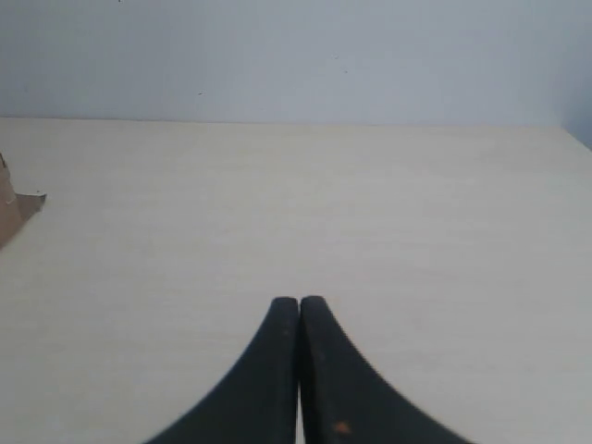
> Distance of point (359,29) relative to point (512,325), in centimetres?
40.7 centimetres
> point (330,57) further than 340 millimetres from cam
yes
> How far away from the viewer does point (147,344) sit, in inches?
12.9 inches
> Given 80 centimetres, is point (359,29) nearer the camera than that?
yes
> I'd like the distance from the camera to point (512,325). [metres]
0.356 metres
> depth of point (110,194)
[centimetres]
48.8 centimetres
